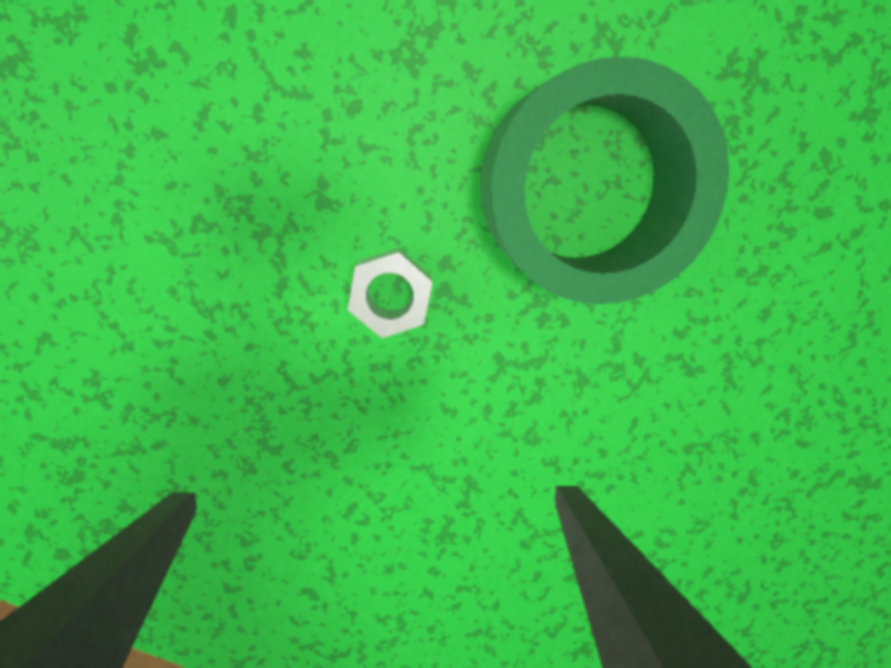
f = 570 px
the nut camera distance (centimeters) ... 29.5
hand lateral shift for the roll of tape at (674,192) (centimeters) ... 13.1 right
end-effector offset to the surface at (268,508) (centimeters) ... 8.3 left, then 13.1 down, then 18.8 forward
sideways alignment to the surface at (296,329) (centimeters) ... 5.8 left
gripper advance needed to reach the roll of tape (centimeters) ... 16.6
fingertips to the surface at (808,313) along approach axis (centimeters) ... 19.3
